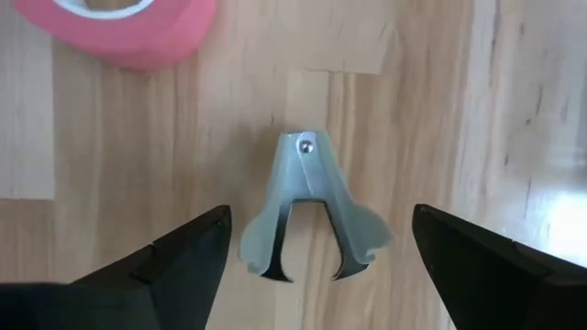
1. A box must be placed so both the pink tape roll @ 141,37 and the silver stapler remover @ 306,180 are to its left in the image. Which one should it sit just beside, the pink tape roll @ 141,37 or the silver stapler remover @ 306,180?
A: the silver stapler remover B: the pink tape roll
A
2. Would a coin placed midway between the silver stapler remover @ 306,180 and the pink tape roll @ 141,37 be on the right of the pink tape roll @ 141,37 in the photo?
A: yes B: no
A
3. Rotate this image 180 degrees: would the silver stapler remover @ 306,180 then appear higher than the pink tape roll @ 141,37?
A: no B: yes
B
